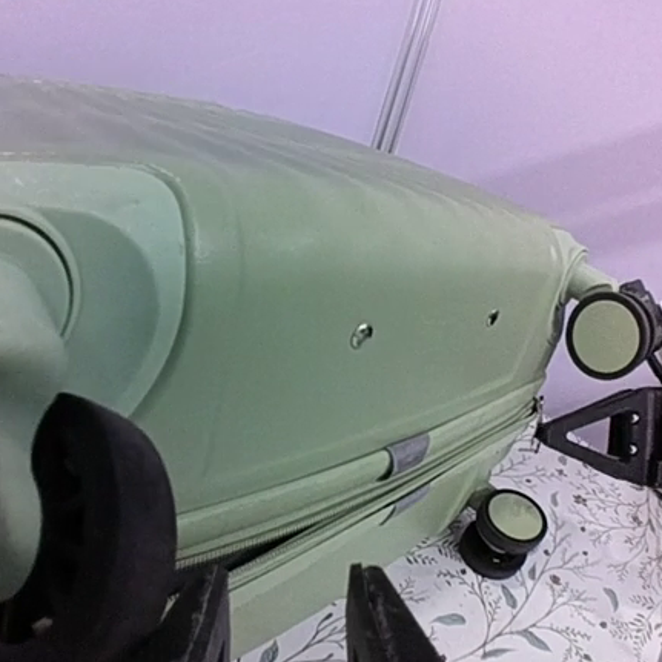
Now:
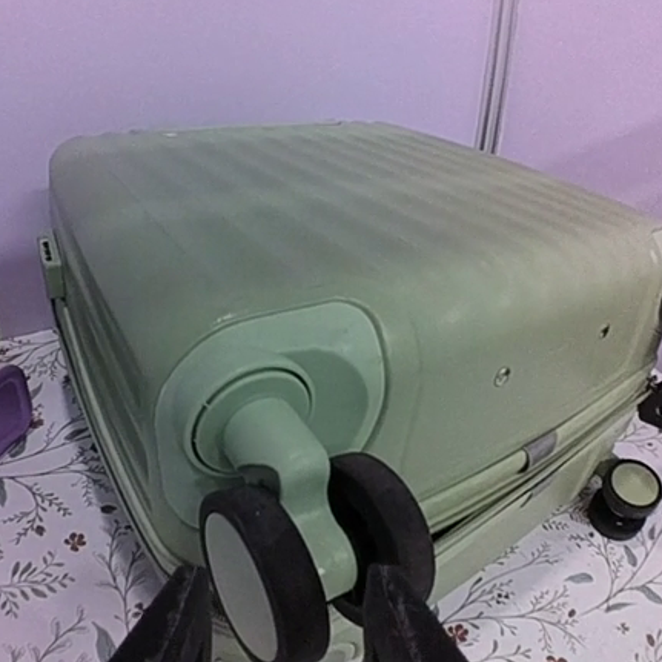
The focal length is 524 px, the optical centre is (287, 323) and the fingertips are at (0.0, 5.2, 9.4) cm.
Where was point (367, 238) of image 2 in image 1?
[204, 148]
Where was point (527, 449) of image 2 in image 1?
[391, 450]
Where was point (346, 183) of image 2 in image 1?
[203, 125]
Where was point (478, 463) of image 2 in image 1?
[326, 456]
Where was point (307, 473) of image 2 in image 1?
[26, 355]
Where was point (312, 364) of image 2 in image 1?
[80, 236]
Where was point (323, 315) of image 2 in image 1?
[110, 176]
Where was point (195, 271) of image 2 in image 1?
out of view
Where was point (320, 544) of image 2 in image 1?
out of view
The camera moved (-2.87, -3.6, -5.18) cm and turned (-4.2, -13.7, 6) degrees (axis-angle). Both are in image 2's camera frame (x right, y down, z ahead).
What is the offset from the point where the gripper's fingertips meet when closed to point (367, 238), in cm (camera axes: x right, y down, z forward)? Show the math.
Same point in image 1: (204, 148)
Lens distortion: small
Without the rotation = (204, 148) rotated by (4.2, 13.7, -6) degrees = (309, 110)
Shift in y = 110 - 238 = -128 px
Pixels from centre = 110 - 323 = -213 px
Depth = (focal length · move down - pixels from centre · move ahead) / shift = (524 · (-3.6) - (-213) · (-5.18)) / (-128) = (-1886.4 - 1103.34) / (-128) = -2989.74 / (-128) = 23.4 cm
Right of the camera ≈ 3.7 cm
Down from the camera ≈ -3.9 cm
Offset = (right, down, depth) - fingertips = (3.7, -3.9, 23.4) - (0.0, 5.2, 9.4) = (3.7, -9.1, 14.0) cm
Between the fingers? no
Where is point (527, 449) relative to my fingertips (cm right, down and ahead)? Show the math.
Same point in image 1: (391, 450)
Lens distortion: too large to triangulate
Estimated depth ≈ 25.7 cm
Right of the camera ≈ 13.0 cm
Down from the camera ≈ 6.8 cm
Offset = (right, down, depth) - fingertips = (13.0, 6.8, 25.7) - (0.0, 5.2, 9.4) = (13.0, 1.6, 16.3) cm
Between the fingers? no
